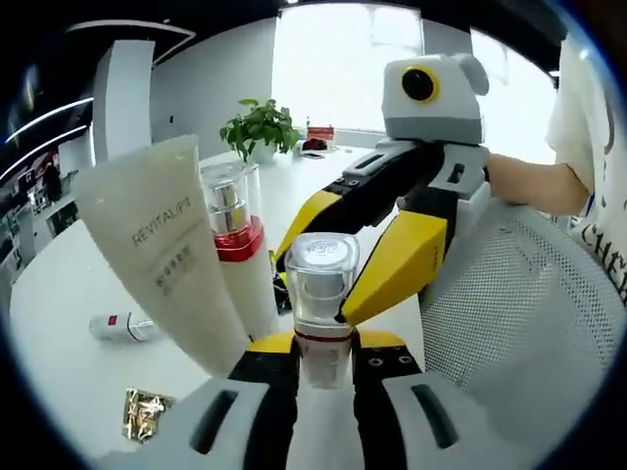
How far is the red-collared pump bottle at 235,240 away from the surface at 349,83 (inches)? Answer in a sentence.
The surface at 349,83 lies at a distance from the red-collared pump bottle at 235,240 of about 96.1 inches.
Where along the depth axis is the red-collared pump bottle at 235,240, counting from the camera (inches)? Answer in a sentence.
From the look of it, the red-collared pump bottle at 235,240 is 4.3 inches from the camera.
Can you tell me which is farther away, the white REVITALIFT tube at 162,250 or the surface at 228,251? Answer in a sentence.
When the white REVITALIFT tube at 162,250 and the surface at 228,251 are compared by camera distance, the farther is the surface at 228,251.
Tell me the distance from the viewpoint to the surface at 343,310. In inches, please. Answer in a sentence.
The range from the camera to the surface at 343,310 is 2.6 inches.
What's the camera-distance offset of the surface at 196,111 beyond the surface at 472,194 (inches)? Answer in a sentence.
The distance from the camera to the surface at 196,111 exceeds that to the surface at 472,194 by 80.3 inches.
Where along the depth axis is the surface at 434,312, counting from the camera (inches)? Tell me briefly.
The surface at 434,312 sits 8.2 inches from the camera.
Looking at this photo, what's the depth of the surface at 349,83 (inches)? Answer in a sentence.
Relative to the camera, the surface at 349,83 sits at a depth of 72.4 inches.
